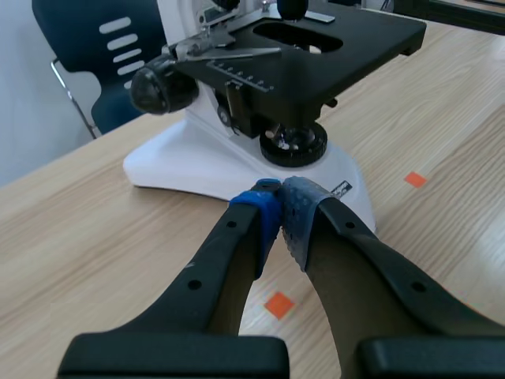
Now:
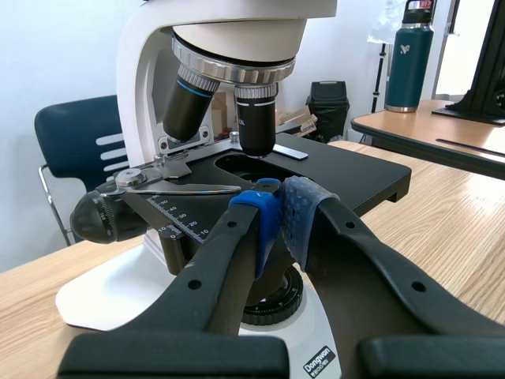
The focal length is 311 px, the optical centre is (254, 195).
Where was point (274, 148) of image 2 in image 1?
[306, 14]
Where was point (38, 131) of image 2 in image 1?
[39, 20]
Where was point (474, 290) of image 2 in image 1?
[472, 143]
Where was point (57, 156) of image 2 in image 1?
[65, 48]
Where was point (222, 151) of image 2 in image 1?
[256, 21]
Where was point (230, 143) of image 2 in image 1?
[262, 12]
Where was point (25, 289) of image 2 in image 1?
[90, 165]
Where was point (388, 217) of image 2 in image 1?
[403, 85]
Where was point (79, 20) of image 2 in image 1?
out of view
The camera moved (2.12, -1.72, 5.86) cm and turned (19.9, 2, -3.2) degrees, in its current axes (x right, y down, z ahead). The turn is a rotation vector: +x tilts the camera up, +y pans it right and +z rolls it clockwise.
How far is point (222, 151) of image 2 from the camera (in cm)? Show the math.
In image 1: (256, 21)
Lens distortion: small
With the camera's turn undone = (256, 21) rotated by (-19.9, -2, 3.2) degrees = (251, 144)
Shift in x = 251 - 222 = 29 px
Pixels from centre = 251 - 254 = -3 px
Depth = (focal length · move right - pixels from centre · move ahead) / shift = (311 · 2.12 - (-3) · 5.86) / 29 = (659.32 - (-17.58)) / 29 = 676.9 / 29 = 23.3 cm
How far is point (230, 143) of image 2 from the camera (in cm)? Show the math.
In image 1: (262, 12)
Lens distortion: small
With the camera's turn undone = (262, 12) rotated by (-19.9, -2, 3.2) degrees = (257, 137)
Shift in x = 257 - 230 = 27 px
Pixels from centre = 257 - 254 = 3 px
Depth = (focal length · move right - pixels from centre · move ahead) / shift = (311 · 2.12 - 3 · 5.86) / 27 = (659.32 - 17.58) / 27 = 641.74 / 27 = 23.8 cm
